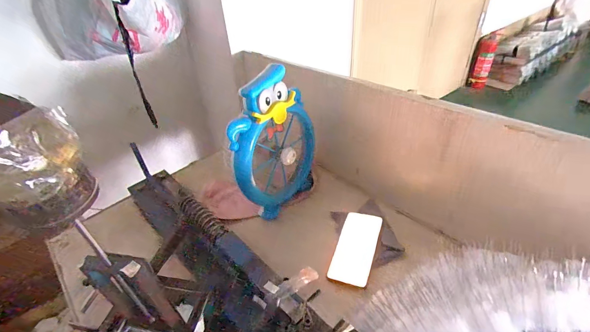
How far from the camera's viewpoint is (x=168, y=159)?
110.1 cm

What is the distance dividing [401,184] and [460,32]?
7.342ft

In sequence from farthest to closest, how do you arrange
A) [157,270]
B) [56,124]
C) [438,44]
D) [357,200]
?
[438,44], [357,200], [157,270], [56,124]

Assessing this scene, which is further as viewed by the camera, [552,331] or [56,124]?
[552,331]

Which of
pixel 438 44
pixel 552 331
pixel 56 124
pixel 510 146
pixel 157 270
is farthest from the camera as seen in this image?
pixel 438 44

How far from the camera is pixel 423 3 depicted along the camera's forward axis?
2005 mm

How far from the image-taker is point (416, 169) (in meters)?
0.607

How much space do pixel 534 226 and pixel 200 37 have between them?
97.9cm

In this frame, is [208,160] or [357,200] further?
[208,160]

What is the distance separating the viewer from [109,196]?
1.104 metres

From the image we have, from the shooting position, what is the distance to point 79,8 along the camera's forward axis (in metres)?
0.686

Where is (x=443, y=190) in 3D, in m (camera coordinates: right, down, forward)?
(0.278, 0.046, 0.573)

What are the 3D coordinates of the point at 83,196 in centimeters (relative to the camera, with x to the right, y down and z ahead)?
(-16.1, 2.4, 23.2)

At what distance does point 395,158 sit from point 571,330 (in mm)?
381

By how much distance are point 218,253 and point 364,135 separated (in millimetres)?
401

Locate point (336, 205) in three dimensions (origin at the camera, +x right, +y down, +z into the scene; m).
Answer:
(0.101, 0.096, 0.738)

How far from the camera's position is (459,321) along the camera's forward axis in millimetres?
351

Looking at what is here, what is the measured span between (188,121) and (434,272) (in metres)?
0.961

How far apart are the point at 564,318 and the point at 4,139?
50.4cm

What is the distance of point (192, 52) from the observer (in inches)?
42.24

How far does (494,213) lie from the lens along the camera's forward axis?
20.11 inches

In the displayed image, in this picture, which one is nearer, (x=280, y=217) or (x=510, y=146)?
(x=510, y=146)

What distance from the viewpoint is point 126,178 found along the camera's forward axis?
3.745ft
